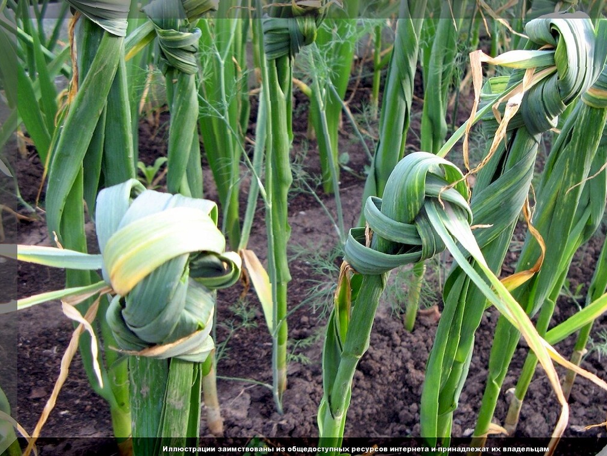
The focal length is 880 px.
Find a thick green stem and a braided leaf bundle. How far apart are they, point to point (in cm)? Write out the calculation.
Thick green stem: at (279, 214), depth ≈ 107.0 cm
Braided leaf bundle: at (394, 244), depth ≈ 66.1 cm
Gap across the image ≈ 12.7 cm
Depth gap = 107.0 − 66.1 = 40.9 cm
Distance = √(gap across the image² + depth gap²) = √(12.7² + 40.9²) = 42.8 cm
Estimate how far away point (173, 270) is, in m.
0.572
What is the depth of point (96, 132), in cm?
73.5
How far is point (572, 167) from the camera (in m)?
0.834
